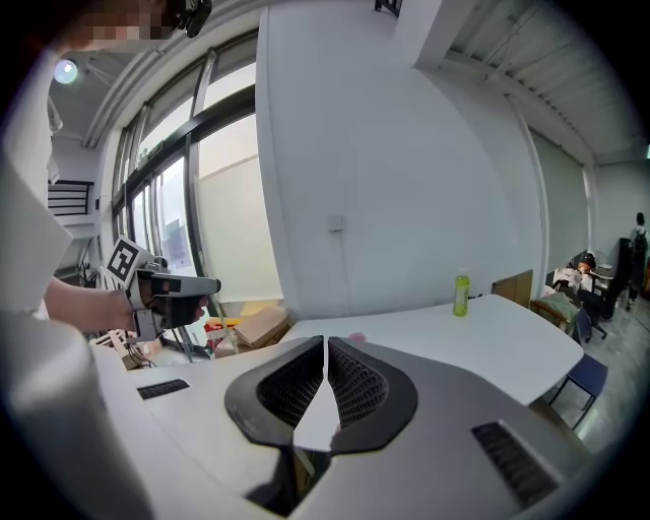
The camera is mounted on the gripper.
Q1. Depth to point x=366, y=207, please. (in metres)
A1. 0.761 metres.

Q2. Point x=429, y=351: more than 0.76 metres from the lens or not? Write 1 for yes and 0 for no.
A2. 0

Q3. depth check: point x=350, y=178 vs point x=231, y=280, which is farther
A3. Point x=231, y=280.

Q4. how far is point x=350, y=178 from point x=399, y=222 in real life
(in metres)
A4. 0.348 metres.

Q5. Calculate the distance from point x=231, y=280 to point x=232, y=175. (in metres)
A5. 0.894 metres.

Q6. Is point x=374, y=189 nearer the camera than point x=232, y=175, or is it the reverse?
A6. Point x=374, y=189.

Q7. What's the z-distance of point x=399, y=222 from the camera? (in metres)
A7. 0.760 metres.

